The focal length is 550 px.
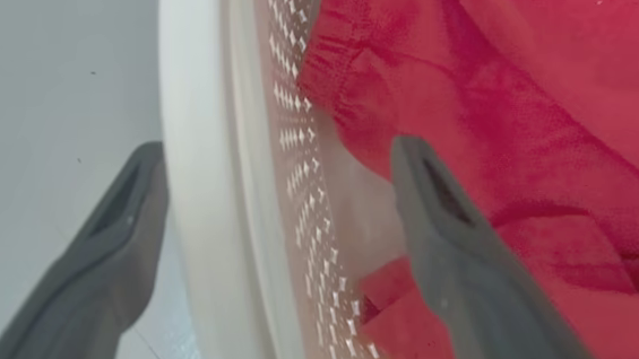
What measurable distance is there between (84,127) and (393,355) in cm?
17.1

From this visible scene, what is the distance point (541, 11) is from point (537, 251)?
79 millimetres

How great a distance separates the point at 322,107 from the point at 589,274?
0.104 meters

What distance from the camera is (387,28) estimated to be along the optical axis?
0.612ft

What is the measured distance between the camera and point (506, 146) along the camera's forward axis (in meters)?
0.194

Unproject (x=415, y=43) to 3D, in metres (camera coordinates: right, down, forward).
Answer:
(0.033, -0.047, 0.187)

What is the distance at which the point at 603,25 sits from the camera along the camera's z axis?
0.179 m

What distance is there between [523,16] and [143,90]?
6.53 inches

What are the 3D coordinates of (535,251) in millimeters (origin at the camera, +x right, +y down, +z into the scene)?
(70, 23, 186)

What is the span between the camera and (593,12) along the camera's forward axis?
179 mm

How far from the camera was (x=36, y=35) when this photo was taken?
0.250 metres

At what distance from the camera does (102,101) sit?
253 mm

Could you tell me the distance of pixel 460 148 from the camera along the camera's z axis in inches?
7.62

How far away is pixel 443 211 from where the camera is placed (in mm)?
90

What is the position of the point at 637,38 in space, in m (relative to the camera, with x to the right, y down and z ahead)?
(0.103, -0.046, 0.178)

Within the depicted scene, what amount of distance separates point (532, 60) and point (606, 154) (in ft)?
0.133

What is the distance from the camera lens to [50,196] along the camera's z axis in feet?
0.845
